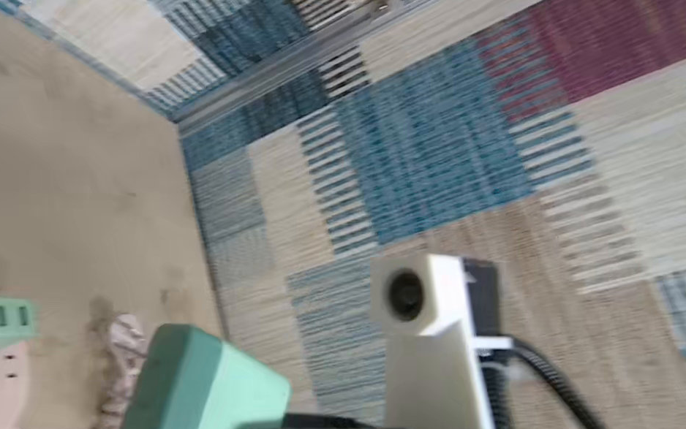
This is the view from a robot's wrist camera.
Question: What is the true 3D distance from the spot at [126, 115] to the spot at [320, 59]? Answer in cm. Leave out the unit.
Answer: 31.8

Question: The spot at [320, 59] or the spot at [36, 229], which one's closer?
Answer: spot at [36, 229]

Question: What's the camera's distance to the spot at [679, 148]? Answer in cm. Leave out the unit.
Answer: 67.3

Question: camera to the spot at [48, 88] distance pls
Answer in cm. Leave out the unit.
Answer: 46.6

